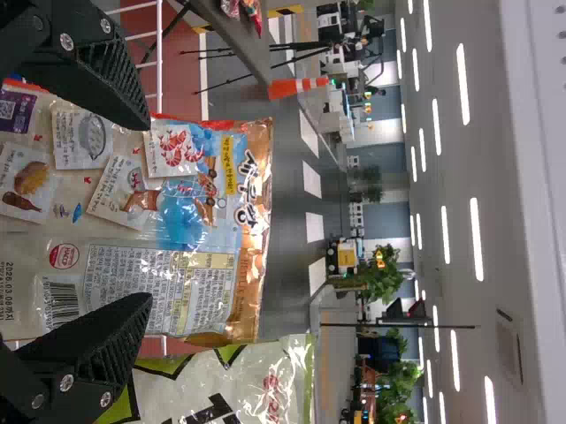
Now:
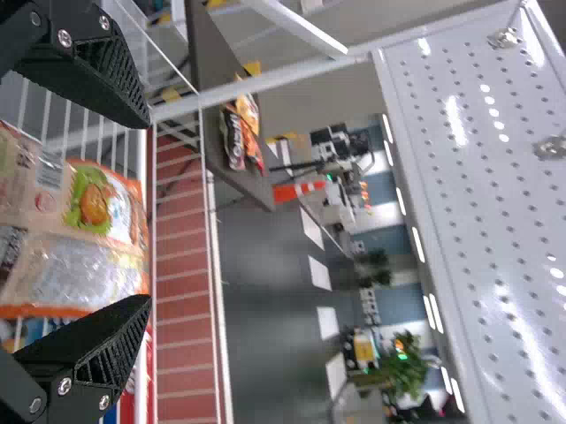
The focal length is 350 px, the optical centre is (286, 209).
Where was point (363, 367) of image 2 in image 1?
[343, 272]
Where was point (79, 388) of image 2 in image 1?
on the gripper
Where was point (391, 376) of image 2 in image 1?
[368, 282]
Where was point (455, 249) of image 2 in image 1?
out of view
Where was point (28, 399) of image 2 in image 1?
on the gripper
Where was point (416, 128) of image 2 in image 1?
out of view
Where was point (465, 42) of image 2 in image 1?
out of view
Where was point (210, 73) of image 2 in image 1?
out of view
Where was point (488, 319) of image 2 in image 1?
out of view
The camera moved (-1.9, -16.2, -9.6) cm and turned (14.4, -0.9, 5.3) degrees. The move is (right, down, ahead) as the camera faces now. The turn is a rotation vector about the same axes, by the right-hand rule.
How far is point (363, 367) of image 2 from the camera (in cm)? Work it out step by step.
Match in image 1: (343, 272)
Lens distortion: small
Corrected for the turn = (343, 272) rotated by (-14.4, 0.9, -5.3) degrees = (364, 363)
Parallax in y = 363 - 367 = -4 px, too small to triangulate
Depth ≈ 761.8 cm
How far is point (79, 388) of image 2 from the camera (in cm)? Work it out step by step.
Match in image 1: it moves with the camera, so can't triangulate
Depth ≈ 10.2 cm
